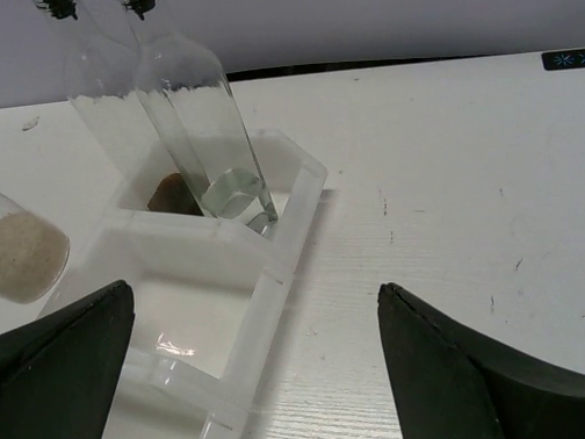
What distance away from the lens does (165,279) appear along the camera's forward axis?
446mm

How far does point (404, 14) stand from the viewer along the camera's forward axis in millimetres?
567

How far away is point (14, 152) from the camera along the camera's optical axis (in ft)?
2.180

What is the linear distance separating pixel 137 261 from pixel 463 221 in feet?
1.018

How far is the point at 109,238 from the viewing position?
0.407 m

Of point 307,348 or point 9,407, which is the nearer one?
point 9,407

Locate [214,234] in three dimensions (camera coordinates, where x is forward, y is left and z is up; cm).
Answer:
(37.0, 6.4, -1.2)

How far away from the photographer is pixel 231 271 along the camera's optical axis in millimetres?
398

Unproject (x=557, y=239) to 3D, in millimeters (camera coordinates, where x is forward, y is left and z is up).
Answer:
(387, -223, -17)

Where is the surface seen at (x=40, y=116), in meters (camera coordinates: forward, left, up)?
(0.711, 0.401, 0.163)

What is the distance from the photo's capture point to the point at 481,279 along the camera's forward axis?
380mm

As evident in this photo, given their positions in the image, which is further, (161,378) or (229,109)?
(229,109)

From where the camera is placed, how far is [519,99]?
0.498 metres

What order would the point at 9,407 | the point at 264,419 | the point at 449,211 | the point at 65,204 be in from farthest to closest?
the point at 65,204
the point at 449,211
the point at 264,419
the point at 9,407

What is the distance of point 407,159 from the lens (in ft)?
1.575

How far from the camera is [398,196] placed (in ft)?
1.487

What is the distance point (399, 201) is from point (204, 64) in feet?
0.747

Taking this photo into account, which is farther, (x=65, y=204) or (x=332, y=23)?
(x=332, y=23)

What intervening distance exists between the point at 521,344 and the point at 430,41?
0.401m

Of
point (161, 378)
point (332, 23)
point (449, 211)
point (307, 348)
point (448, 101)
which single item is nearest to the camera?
point (161, 378)

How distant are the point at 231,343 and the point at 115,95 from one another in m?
0.223

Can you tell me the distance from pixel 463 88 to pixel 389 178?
154mm

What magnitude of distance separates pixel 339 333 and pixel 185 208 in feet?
0.620
